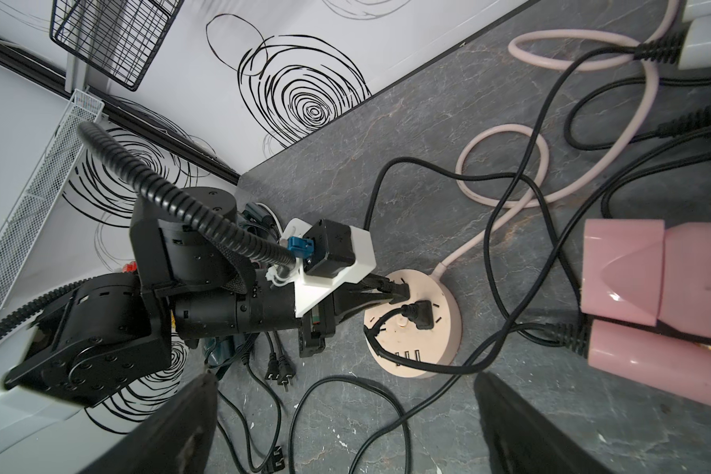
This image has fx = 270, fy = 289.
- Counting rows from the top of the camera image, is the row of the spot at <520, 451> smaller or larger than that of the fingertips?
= larger
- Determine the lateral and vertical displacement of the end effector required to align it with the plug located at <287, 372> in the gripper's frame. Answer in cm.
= left: 9.4, down: 27.3
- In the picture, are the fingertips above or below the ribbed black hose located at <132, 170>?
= below
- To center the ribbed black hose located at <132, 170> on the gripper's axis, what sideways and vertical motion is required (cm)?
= left: 9.3, up: 6.1
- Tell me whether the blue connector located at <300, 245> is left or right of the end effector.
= left
